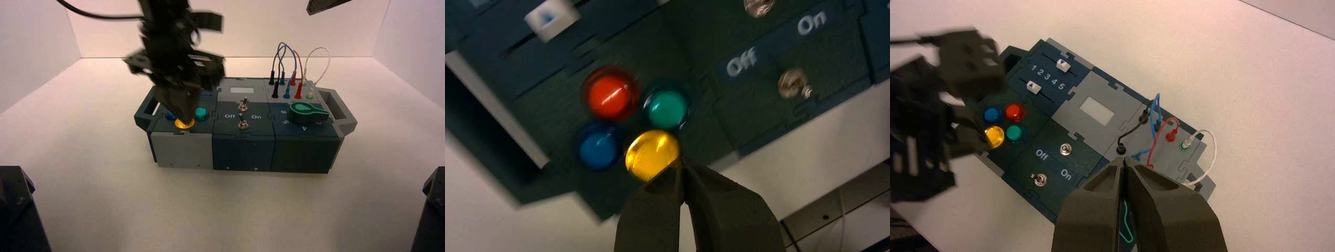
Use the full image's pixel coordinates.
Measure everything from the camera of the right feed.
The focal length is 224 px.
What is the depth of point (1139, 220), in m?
0.106
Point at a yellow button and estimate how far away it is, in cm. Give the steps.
Position in the image: (994, 135)
Edge pixels: (991, 126), (999, 146)
Apparent size = √((999 − 991)² + (146 − 126)²) = 22 px
Real size ≈ 3.2 cm
Distance from the camera = focal length × real size / apparent size = 224 × 3.2 / 22 = 32.6 cm
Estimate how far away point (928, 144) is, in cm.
19.8
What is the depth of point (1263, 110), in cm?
41.8
